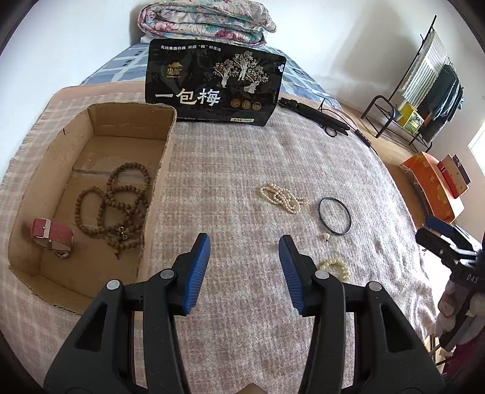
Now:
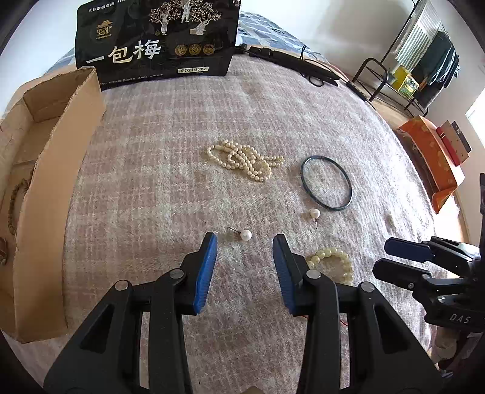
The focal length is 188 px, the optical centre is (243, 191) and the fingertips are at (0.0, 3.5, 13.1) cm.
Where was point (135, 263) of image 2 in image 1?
[217, 261]
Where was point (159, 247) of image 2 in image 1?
[234, 251]
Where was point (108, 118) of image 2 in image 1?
[178, 151]
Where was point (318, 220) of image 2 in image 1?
[328, 240]
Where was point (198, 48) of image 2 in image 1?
[248, 104]
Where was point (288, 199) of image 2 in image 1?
[310, 226]
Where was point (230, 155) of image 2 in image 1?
[275, 195]
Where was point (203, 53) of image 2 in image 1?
[252, 108]
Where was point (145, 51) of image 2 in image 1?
[207, 98]
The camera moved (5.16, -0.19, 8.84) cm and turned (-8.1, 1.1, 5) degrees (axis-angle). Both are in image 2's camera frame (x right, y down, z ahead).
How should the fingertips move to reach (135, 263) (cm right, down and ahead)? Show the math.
In image 1: (217, 261)
Lens distortion: too large to triangulate
Depth ≈ 11.2 cm
Right of the camera ≈ -7.9 cm
Down from the camera ≈ 5.3 cm
Offset = (right, down, depth) − fingertips = (-7.9, 5.3, 11.2) − (0.0, 3.5, 13.1) = (-7.9, 1.8, -1.9) cm
Between the fingers? no
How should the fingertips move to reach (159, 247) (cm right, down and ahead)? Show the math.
In image 1: (234, 251)
Lens distortion: too large to triangulate
Depth ≈ 12.3 cm
Right of the camera ≈ -6.1 cm
Down from the camera ≈ 4.1 cm
Offset = (right, down, depth) − fingertips = (-6.1, 4.1, 12.3) − (0.0, 3.5, 13.1) = (-6.1, 0.6, -0.8) cm
Between the fingers? no
